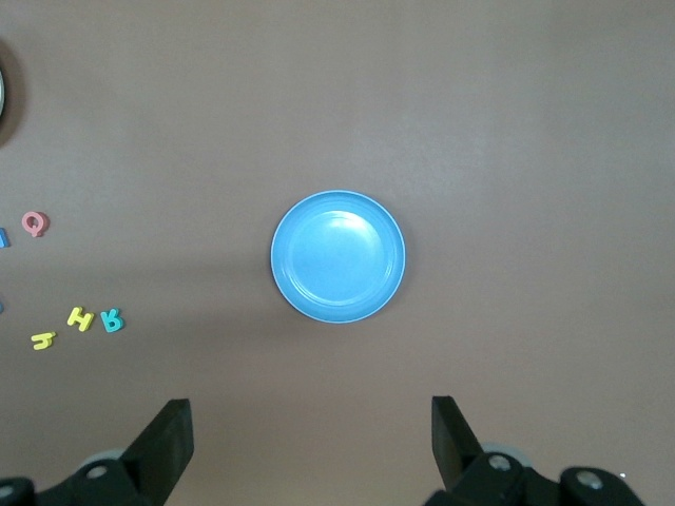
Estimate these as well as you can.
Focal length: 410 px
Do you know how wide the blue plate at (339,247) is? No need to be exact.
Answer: 8 inches
